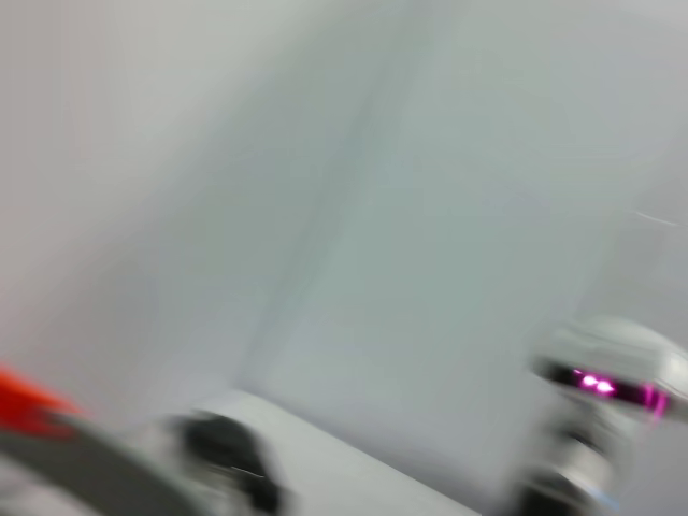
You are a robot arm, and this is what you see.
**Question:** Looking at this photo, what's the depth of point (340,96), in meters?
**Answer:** 0.854 m

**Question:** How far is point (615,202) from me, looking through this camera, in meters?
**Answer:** 0.828 m

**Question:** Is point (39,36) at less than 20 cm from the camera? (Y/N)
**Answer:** N

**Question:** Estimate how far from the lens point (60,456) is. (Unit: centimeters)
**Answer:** 32.1 cm

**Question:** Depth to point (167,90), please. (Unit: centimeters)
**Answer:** 52.2 cm

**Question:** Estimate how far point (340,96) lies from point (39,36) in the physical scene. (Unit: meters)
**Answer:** 0.505 m

